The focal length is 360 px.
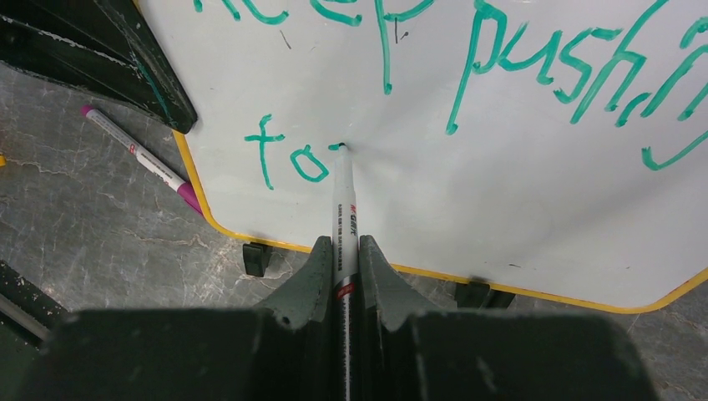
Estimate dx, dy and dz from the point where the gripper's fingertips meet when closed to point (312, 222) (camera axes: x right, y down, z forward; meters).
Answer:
(-0.024, -0.004, 0.079)

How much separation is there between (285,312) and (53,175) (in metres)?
0.31

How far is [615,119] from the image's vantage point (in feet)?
0.48

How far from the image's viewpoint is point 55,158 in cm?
28.5

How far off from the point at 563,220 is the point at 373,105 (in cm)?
11.9

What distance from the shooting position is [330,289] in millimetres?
94

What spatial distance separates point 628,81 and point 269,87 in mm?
145

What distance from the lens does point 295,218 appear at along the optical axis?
22.7cm

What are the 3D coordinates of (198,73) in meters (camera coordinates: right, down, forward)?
(-0.071, -0.059, 0.165)

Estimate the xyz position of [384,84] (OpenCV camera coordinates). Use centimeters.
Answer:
(1.4, -5.0, 15.4)

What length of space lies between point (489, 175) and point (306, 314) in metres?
0.14

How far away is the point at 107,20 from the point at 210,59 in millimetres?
40

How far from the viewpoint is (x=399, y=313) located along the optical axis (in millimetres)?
73

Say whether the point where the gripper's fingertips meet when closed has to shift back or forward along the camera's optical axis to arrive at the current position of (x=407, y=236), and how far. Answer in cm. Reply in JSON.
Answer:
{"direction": "forward", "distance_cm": 7.3}

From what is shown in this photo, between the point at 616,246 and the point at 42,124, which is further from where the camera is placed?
the point at 42,124

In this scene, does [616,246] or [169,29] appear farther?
[616,246]

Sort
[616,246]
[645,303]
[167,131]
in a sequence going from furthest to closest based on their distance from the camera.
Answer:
1. [167,131]
2. [645,303]
3. [616,246]

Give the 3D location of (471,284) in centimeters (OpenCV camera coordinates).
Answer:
(7.9, 5.5, 23.8)

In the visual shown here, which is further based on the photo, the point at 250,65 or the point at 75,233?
the point at 75,233

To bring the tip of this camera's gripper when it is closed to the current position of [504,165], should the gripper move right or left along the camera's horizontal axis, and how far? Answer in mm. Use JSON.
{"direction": "right", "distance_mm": 74}

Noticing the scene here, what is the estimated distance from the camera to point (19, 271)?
11.33 inches

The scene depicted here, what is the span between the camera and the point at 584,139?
15.5cm

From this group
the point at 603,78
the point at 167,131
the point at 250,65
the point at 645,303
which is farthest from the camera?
the point at 167,131

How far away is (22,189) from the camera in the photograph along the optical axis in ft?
0.94

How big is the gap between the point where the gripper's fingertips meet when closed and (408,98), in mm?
67

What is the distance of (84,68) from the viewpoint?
16.2 cm
